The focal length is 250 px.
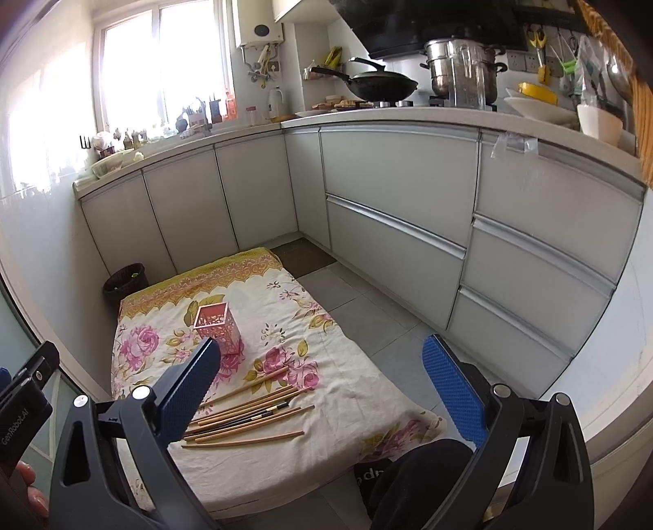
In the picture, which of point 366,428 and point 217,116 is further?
point 217,116

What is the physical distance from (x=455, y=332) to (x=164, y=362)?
2.892 ft

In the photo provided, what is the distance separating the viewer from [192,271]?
0.837 meters

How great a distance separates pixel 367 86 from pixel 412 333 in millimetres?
1030

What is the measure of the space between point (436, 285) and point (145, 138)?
1971 mm

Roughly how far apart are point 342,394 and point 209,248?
1201 mm

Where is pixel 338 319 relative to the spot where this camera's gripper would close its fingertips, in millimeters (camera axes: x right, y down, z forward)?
(64, 169, 910)

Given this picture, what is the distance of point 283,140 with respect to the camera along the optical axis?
1287 millimetres

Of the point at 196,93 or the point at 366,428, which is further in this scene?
the point at 196,93

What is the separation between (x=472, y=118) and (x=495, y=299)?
1.545 feet

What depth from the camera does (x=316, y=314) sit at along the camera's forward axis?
619mm

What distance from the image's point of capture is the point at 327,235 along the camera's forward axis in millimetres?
1309

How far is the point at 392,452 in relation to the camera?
0.413 meters

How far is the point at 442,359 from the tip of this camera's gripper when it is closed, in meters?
0.061

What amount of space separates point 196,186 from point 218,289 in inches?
28.25

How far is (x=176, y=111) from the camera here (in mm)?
1349

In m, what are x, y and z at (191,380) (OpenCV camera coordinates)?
(-0.053, 0.044, 0.084)

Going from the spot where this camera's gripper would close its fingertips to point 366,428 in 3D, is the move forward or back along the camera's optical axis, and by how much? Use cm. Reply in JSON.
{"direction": "forward", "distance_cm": 22.9}

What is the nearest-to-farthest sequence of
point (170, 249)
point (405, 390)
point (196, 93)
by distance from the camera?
point (405, 390) < point (170, 249) < point (196, 93)

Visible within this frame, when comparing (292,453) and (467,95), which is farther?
(467,95)

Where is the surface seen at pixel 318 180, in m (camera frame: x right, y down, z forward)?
(-0.018, -0.429, 1.163)

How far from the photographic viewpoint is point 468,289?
0.652 m

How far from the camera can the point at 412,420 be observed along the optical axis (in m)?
0.379

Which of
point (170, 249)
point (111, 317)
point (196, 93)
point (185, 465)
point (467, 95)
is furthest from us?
point (196, 93)

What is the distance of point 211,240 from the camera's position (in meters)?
1.332

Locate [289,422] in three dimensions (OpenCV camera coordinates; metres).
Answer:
(-0.059, 0.271, 0.385)

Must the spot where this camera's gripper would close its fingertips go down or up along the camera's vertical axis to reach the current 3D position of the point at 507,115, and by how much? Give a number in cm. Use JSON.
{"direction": "up", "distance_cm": 35.4}
